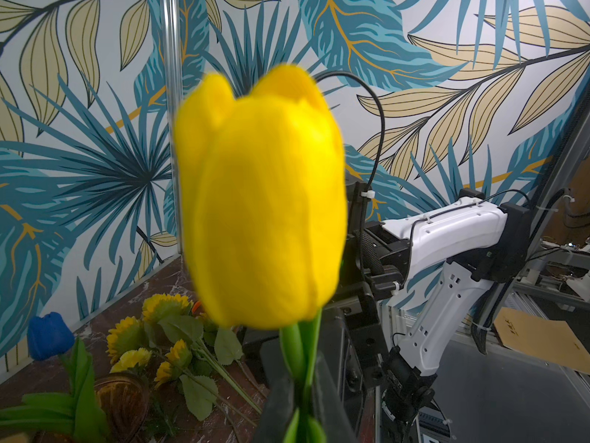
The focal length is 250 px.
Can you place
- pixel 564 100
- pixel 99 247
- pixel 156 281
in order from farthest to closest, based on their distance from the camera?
pixel 156 281 → pixel 99 247 → pixel 564 100

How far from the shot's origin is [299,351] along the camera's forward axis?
77 millimetres

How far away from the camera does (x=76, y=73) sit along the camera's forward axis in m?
0.538

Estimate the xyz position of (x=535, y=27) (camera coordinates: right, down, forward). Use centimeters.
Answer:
(48.8, -36.7, 48.7)

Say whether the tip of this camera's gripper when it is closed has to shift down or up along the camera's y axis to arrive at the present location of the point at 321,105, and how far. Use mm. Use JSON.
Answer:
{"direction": "up", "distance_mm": 76}

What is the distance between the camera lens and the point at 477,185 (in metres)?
0.616

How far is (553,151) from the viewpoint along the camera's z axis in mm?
551

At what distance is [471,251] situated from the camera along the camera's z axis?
0.386 m

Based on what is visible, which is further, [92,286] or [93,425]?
[92,286]

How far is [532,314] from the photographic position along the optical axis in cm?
86.1

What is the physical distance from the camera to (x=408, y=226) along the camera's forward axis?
0.313 meters

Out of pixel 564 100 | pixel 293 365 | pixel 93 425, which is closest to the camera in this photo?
pixel 293 365

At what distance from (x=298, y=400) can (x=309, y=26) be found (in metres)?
0.726

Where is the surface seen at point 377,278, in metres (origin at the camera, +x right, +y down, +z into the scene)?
(0.084, 0.054, 0.249)

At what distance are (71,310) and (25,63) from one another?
0.511m

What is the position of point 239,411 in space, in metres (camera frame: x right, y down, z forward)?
(-0.109, 0.356, 0.499)

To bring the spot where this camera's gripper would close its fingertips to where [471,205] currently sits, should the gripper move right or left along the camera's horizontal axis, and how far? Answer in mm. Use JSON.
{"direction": "right", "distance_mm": 257}

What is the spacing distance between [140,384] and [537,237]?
82.9 centimetres

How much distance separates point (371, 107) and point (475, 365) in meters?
0.695

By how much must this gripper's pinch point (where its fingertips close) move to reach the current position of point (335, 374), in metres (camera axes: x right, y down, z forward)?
(0.018, 0.024, 0.033)

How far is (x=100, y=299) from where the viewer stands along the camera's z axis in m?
0.700

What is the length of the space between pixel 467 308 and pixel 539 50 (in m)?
0.523

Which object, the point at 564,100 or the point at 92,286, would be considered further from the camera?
the point at 92,286

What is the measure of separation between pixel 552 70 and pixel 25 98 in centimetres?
104.4

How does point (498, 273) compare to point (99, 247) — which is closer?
point (498, 273)

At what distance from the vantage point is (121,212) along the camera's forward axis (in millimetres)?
708

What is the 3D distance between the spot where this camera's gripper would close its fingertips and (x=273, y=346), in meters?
0.073
